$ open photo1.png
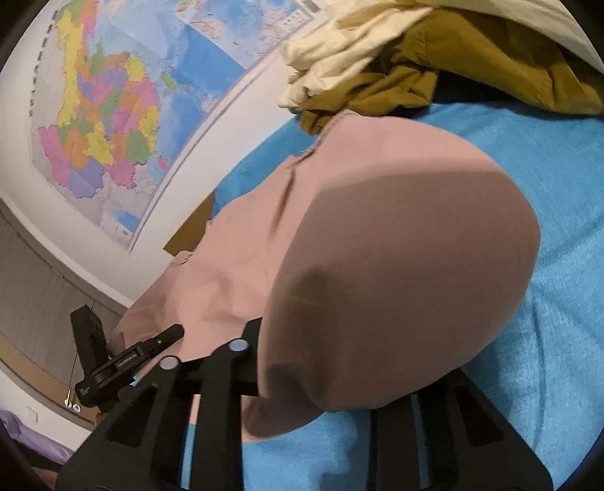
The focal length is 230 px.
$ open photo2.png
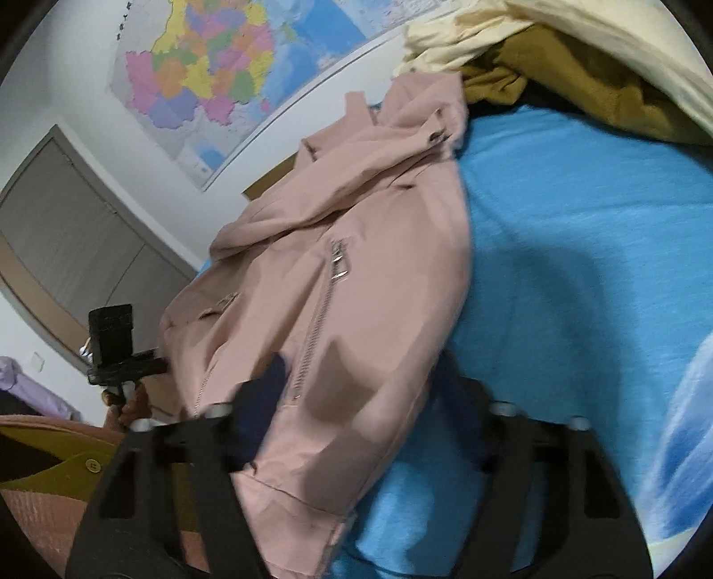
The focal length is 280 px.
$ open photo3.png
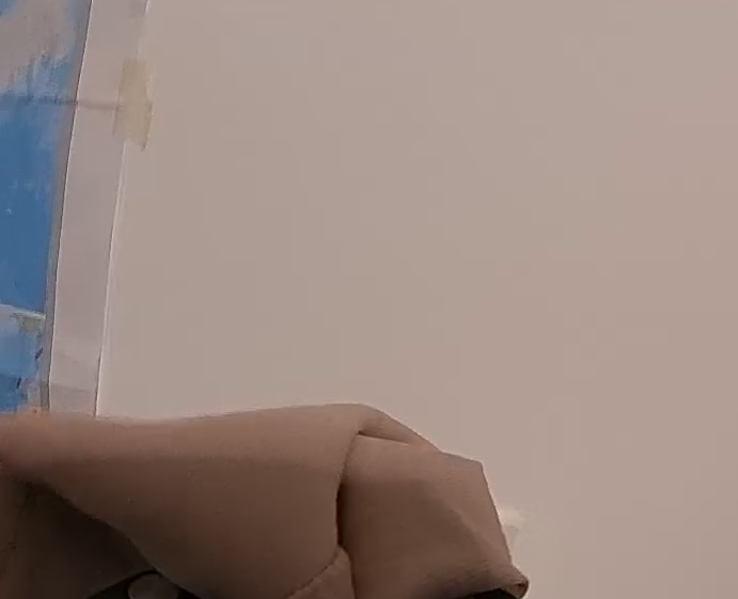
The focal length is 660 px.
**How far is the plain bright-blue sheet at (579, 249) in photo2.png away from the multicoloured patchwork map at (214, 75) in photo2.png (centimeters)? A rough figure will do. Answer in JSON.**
{"value_cm": 70}

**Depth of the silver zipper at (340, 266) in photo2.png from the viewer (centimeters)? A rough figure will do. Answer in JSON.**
{"value_cm": 19}

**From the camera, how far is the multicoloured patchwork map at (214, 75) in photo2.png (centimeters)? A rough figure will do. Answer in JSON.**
{"value_cm": 41}

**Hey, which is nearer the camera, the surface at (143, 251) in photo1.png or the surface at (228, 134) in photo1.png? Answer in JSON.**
{"value": "surface at (228, 134) in photo1.png"}

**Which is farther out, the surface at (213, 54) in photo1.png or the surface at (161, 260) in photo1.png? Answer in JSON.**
{"value": "surface at (161, 260) in photo1.png"}

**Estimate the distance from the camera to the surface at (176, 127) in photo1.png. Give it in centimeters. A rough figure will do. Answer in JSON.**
{"value_cm": 35}

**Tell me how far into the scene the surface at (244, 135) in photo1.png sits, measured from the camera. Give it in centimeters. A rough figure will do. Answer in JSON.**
{"value_cm": 36}

